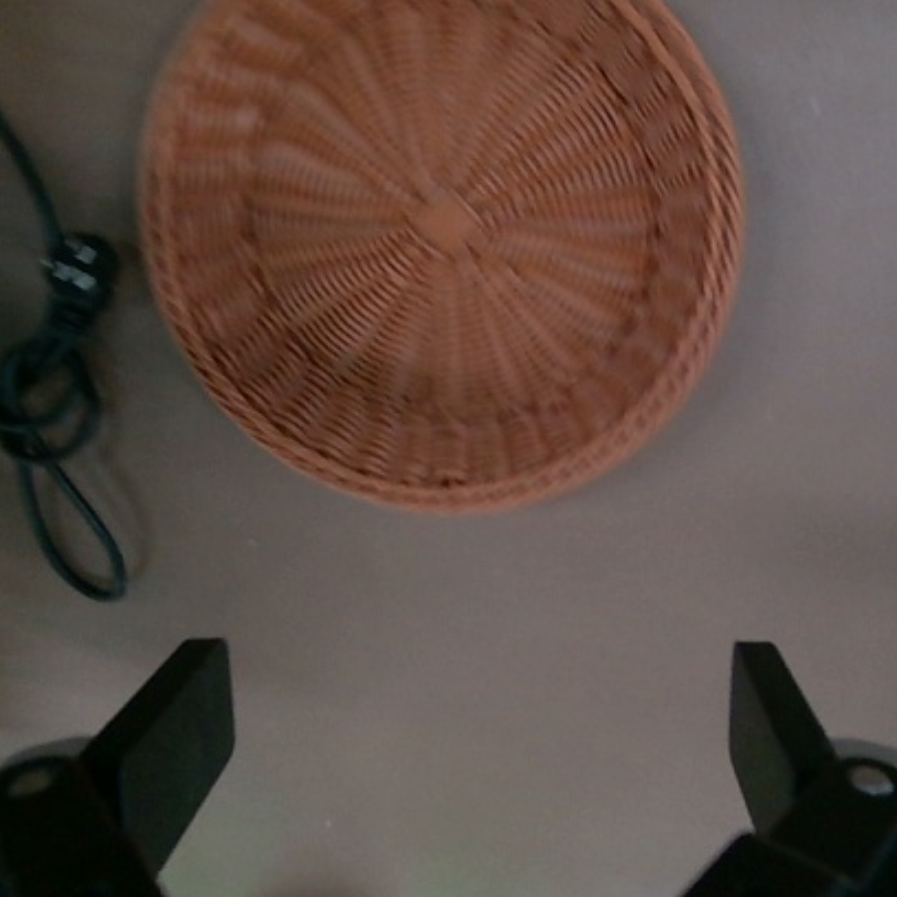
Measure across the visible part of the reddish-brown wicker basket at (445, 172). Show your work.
Actual span ≈ 29.1 cm
Edges: (144, 204), (742, 204)
Span in the image = 742 − 144 = 598 px
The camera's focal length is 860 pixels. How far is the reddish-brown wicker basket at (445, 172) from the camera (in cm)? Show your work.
Depth = focal length × actual span ÷ span in the image = 860 × 29.1 ÷ 598 = 41.8 cm
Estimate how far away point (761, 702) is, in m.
0.125
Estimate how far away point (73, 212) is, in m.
0.466
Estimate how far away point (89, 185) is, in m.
0.462
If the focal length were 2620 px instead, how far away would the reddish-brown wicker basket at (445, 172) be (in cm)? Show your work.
Depth = focal length × actual span ÷ span in the image = 2620 × 29.1 ÷ 598 = 127.5 cm
